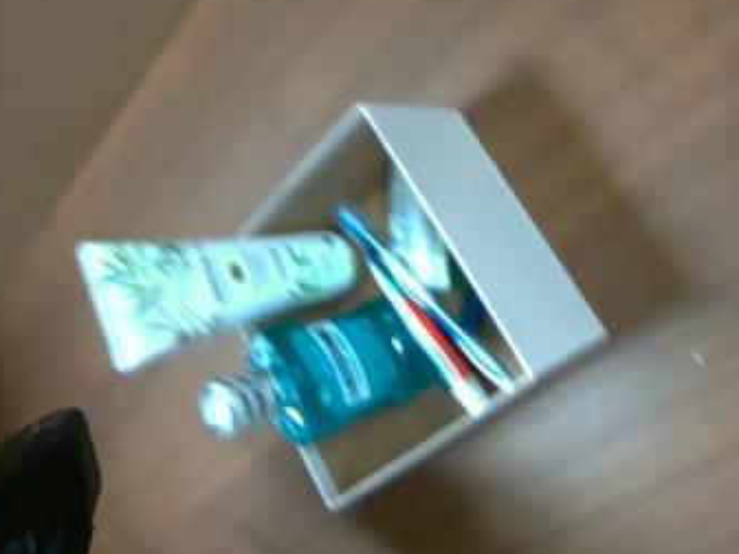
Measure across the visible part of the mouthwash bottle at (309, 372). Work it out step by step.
Actual size ≈ 7.5 cm
Endpoints: (287, 322), (336, 432)
Apparent size = sqrt((336 - 287)^2 + (432 - 322)^2) = 120 px
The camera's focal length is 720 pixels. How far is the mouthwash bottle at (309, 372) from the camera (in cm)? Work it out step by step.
Depth = focal length * actual size / apparent size = 720 * 7.5 / 120 = 45.0 cm
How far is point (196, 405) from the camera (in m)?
0.686
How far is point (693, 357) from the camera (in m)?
0.419
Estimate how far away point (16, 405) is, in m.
0.896
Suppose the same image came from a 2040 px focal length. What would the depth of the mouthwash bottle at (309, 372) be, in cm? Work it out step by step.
Depth = focal length * actual size / apparent size = 2040 * 7.5 / 120 = 127.5 cm
